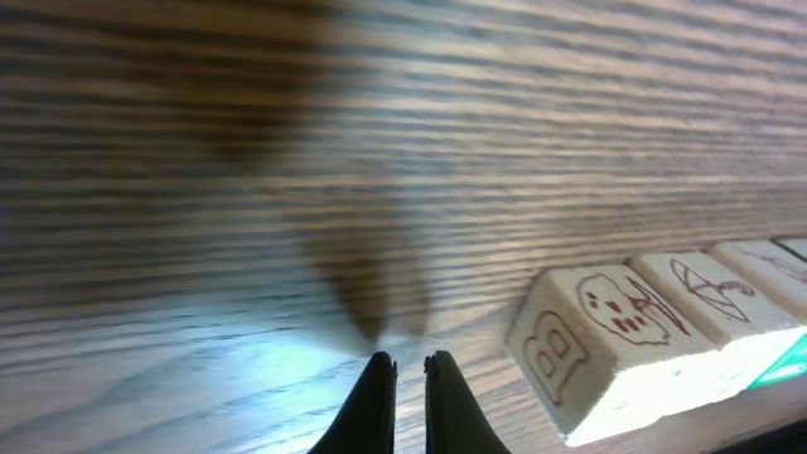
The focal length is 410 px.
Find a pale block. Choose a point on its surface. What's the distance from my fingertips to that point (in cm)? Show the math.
Where the fingertips would meet: at (401, 373), depth ≈ 9.5 cm
Pale block: at (612, 355), depth ≈ 8.5 cm
Forward = object depth - fingertip depth = 8.5 - 9.5 = -1.0 cm
Right of the fingertips ≈ 4.4 cm
Down from the fingertips ≈ -0.7 cm
Total distance = √(forward² + right² + down²) = √((-1.0)² + 4.4² + (-0.7)²) = 4.6 cm
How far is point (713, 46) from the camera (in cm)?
7.8
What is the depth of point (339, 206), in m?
0.073
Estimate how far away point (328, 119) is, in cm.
6.3
